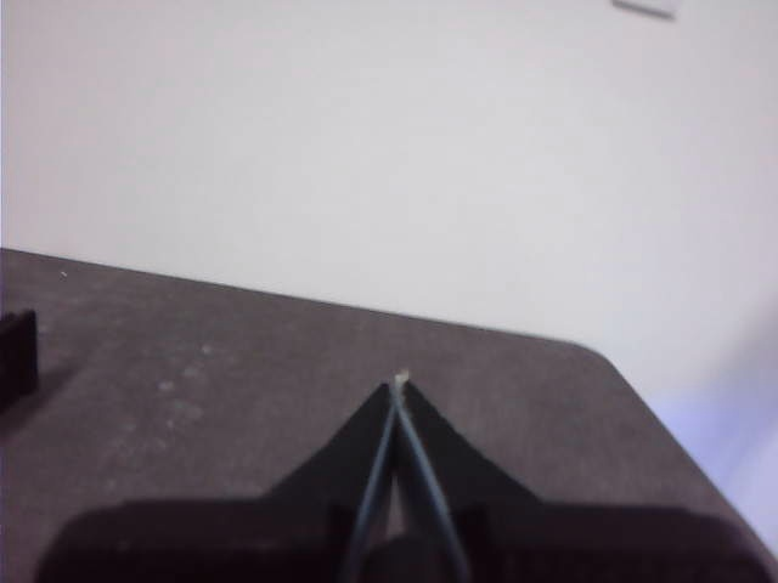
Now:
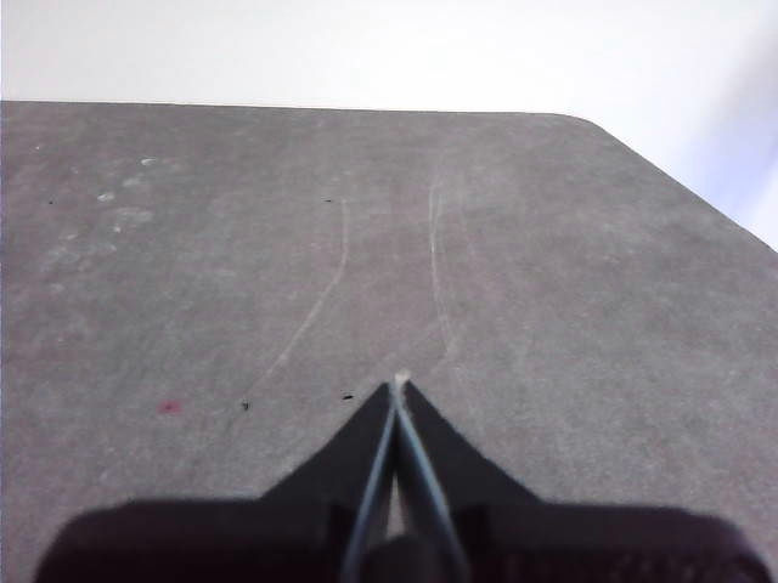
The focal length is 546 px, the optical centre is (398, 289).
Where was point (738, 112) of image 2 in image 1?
[756, 367]
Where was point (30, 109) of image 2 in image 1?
[131, 273]
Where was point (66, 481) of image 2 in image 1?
out of view
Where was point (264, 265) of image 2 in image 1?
hidden
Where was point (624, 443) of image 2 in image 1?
out of view
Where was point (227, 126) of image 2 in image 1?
[291, 315]
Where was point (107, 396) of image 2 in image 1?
out of view
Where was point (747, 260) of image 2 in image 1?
hidden
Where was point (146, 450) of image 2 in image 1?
out of view
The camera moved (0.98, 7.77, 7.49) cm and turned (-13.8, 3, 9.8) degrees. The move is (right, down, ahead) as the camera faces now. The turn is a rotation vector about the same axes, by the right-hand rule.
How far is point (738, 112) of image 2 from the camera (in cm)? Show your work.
Same point in image 1: (756, 367)
Lens distortion: small
With the camera's turn undone = (756, 367) rotated by (13.8, -3, -9.8) degrees = (716, 177)
Disparity in y = 177 - 112 = 65 px
Pixels from centre = 177 - 289 = -112 px
Depth = (focal length * move down - pixels from centre * move ahead) / disparity = (546 * 7.77 - (-112) * 7.49) / 65 = (4242.42 - (-838.88)) / 65 = 5081.3 / 65 = 78.2 cm
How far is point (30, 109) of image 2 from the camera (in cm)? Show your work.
Same point in image 1: (131, 273)
Lens distortion: small
With the camera's turn undone = (131, 273) rotated by (13.8, -3, -9.8) degrees = (76, 188)
Disparity in y = 188 - 109 = 79 px
Pixels from centre = 188 - 289 = -101 px
Depth = (focal length * move down - pixels from centre * move ahead) / disparity = (546 * 7.77 - (-101) * 7.49) / 79 = (4242.42 - (-756.49)) / 79 = 4998.91 / 79 = 63.3 cm
